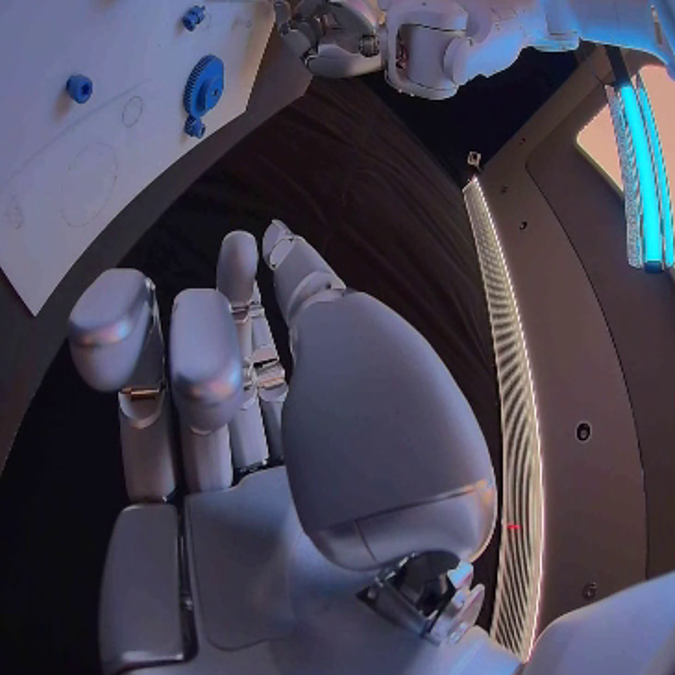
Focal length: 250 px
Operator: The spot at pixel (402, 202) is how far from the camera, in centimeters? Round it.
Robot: The camera is 144 cm from the spot at pixel (402, 202).
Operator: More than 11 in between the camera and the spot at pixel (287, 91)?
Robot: Yes.
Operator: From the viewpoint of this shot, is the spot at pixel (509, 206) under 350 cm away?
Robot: Yes.
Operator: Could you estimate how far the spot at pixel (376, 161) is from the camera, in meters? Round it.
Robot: It's 1.47 m away.
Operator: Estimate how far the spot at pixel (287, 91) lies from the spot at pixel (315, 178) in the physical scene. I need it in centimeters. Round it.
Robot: Around 55 cm, point to point.
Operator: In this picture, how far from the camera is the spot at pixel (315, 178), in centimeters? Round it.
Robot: I'd estimate 103 cm.
